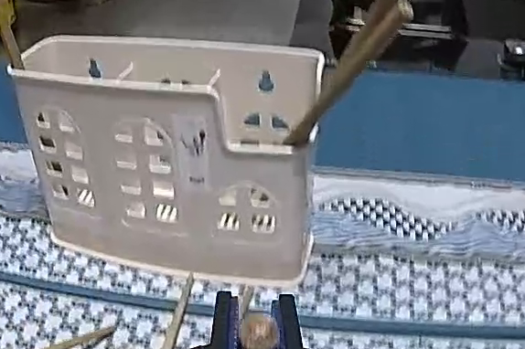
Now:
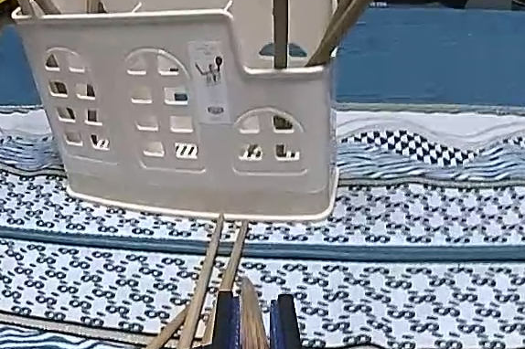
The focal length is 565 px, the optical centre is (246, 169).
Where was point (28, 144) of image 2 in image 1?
[16, 185]
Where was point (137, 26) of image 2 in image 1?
[126, 95]
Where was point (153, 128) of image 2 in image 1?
[136, 190]
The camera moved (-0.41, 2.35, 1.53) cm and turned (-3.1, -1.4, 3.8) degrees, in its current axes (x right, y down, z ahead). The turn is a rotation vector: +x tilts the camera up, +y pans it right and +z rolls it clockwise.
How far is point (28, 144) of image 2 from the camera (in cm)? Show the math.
In image 1: (16, 185)
Lens distortion: too large to triangulate
Depth by eye ~ 46.3 cm
